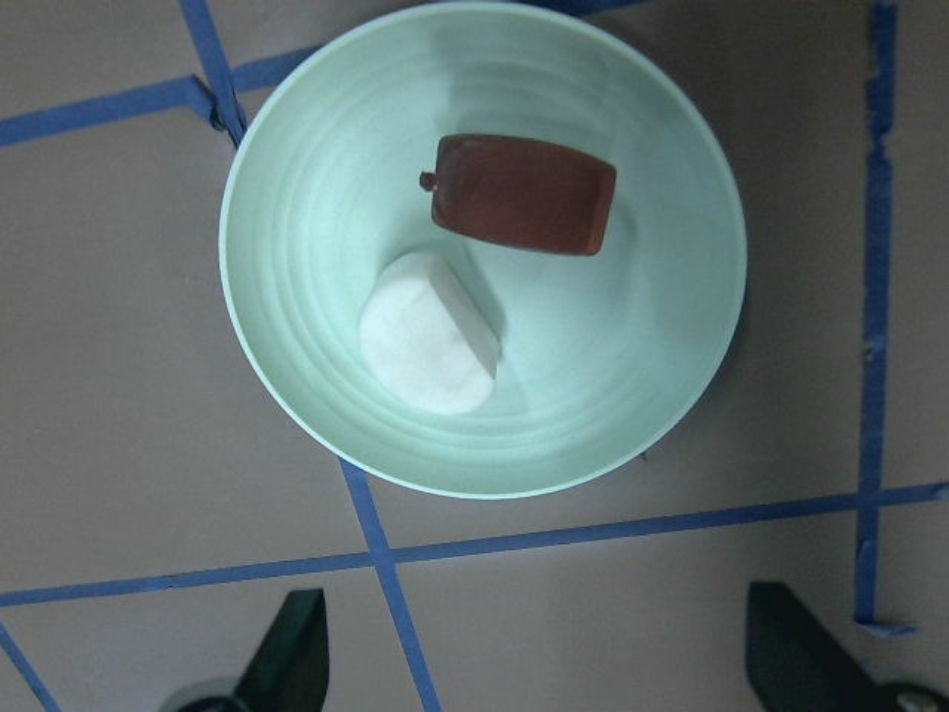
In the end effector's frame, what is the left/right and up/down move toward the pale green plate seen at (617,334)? Right 4.4 centimetres, then up 5.3 centimetres.
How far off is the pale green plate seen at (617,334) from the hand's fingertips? About 14.9 centimetres.
